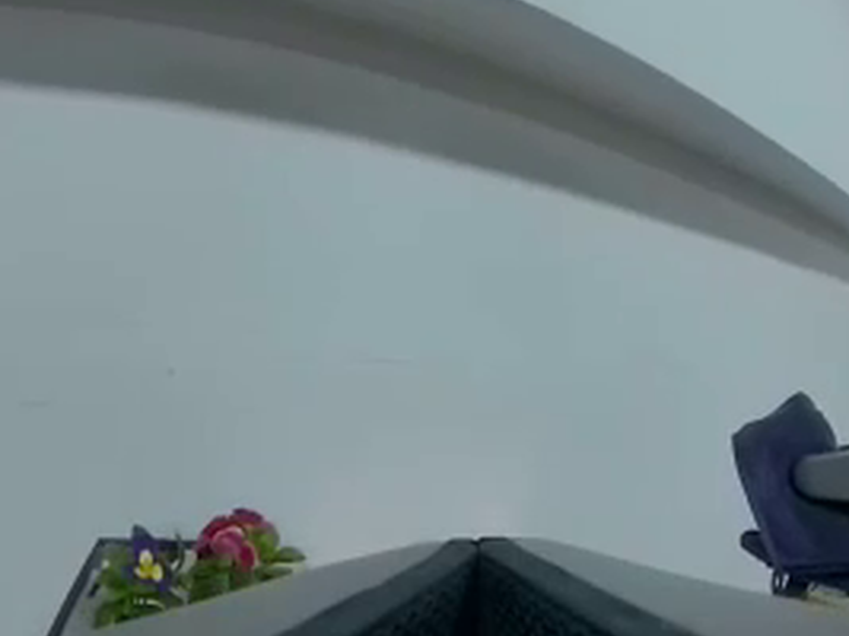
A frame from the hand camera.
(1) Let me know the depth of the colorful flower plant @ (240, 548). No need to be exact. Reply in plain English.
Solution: It's roughly 43 cm from the lens.
